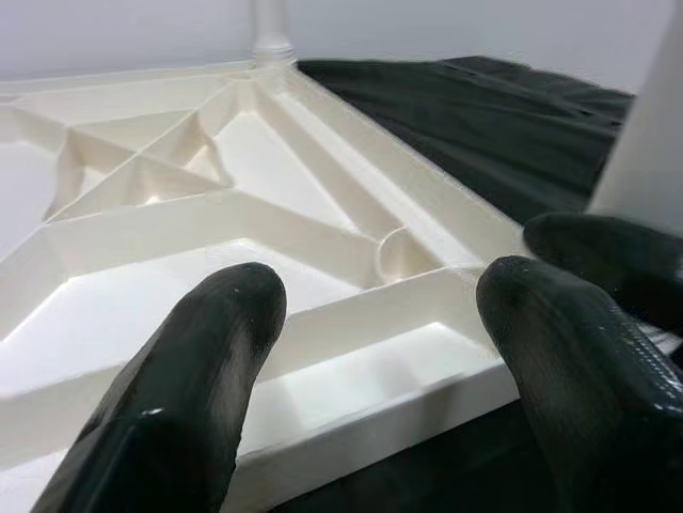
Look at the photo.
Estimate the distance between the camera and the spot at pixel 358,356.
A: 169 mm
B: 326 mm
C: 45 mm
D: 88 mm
A: 169 mm
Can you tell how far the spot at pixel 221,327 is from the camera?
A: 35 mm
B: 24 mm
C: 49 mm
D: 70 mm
D: 70 mm
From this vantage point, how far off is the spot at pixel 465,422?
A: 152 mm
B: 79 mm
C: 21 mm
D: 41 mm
A: 152 mm
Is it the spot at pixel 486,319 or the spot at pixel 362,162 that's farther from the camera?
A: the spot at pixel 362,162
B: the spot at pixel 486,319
A: the spot at pixel 362,162
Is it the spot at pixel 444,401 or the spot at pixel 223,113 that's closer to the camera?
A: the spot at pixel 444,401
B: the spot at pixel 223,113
A: the spot at pixel 444,401
